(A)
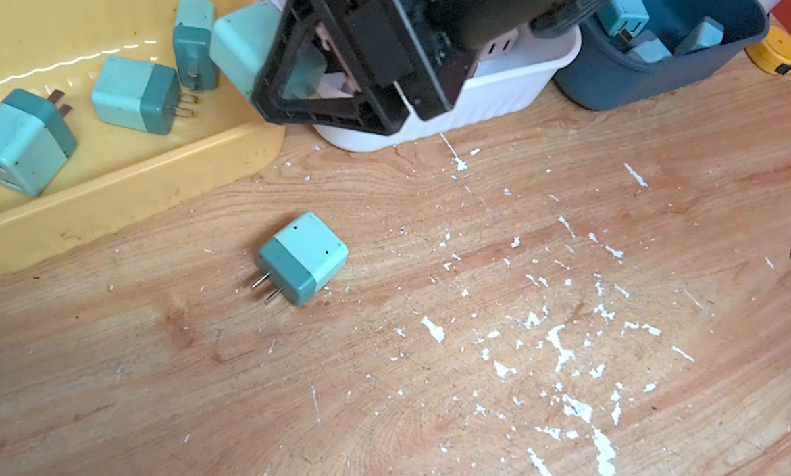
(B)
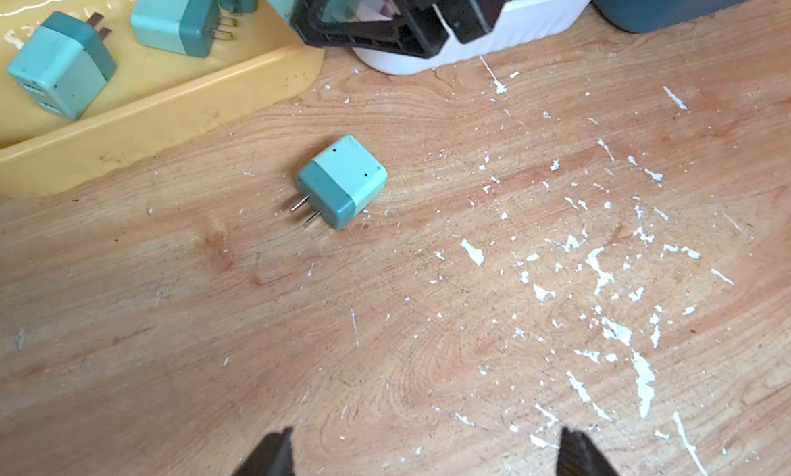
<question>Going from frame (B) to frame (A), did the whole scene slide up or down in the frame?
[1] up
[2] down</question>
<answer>[2]</answer>
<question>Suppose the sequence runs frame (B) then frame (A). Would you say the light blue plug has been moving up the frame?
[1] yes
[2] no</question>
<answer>[2]</answer>
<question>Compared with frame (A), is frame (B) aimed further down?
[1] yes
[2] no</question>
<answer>[1]</answer>
